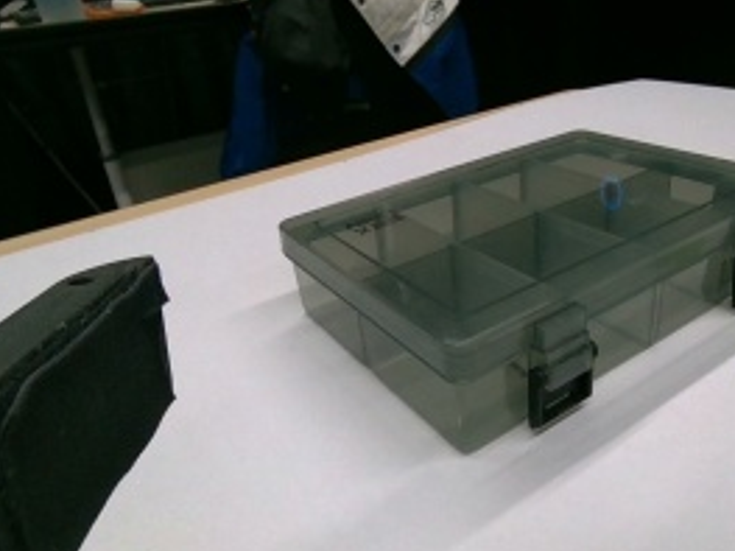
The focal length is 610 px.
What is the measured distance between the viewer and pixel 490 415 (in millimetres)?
196

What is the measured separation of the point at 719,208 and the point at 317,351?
18.0cm

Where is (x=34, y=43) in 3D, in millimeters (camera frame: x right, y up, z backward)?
(-521, 365, -1001)

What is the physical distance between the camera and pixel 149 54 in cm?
164.4

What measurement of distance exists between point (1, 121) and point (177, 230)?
4.631ft

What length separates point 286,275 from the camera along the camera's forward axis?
33.6 cm

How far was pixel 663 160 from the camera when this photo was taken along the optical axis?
1.003 ft

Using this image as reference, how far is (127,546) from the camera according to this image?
0.187 m

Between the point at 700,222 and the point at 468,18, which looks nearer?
the point at 700,222

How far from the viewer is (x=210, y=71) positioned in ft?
5.846

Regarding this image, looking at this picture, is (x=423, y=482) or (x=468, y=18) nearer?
(x=423, y=482)

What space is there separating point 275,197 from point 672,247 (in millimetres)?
302

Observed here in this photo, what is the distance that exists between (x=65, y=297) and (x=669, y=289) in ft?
0.696

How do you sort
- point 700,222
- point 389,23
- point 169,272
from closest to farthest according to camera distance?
point 700,222 → point 169,272 → point 389,23

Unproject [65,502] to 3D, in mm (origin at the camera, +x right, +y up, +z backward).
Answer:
(-33, -25, -70)

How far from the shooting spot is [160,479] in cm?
21.1

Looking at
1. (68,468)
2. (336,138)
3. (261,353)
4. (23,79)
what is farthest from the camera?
(23,79)

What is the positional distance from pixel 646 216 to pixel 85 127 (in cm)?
173.9

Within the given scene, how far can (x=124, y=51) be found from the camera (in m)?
1.601

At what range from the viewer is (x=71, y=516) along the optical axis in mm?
71

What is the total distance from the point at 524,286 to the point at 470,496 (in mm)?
75

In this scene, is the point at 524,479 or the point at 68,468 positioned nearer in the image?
the point at 68,468

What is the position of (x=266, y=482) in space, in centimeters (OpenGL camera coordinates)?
(-3.3, -6.8, -20.2)
